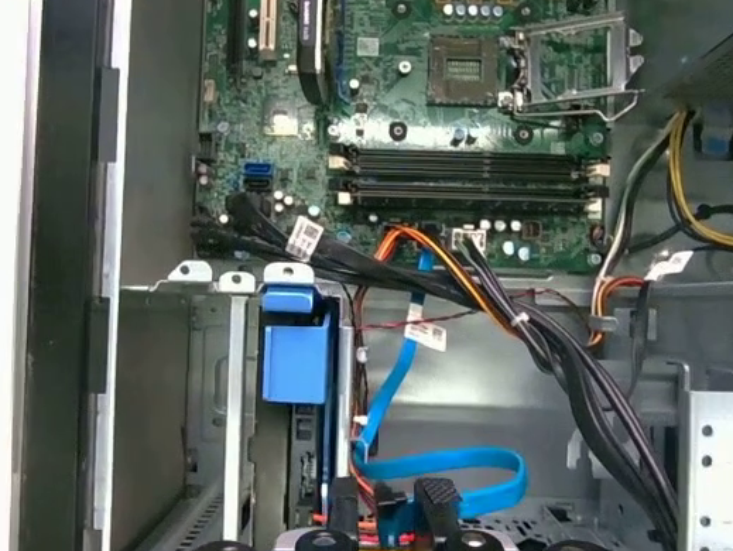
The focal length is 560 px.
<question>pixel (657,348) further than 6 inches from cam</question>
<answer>Yes</answer>
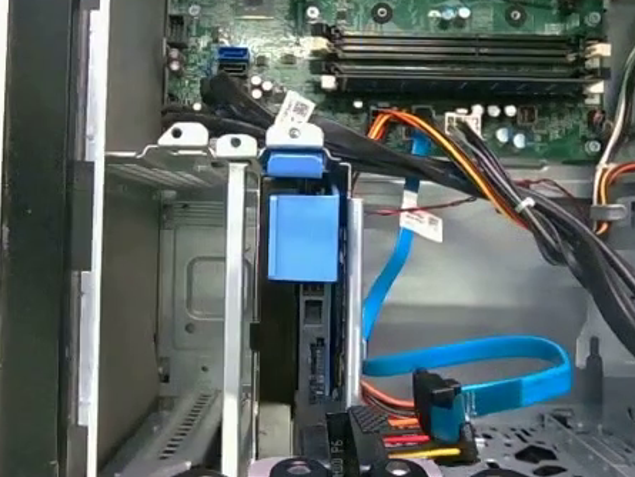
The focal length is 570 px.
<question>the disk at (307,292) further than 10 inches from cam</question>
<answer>No</answer>
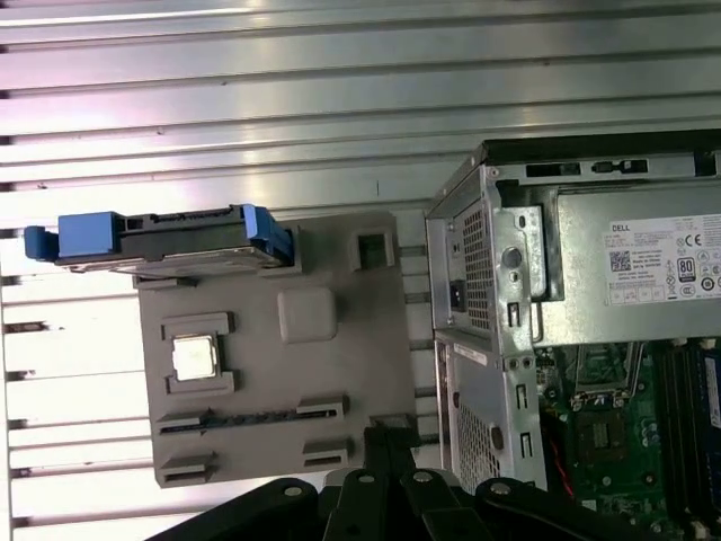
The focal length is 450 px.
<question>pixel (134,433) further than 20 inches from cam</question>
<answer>No</answer>
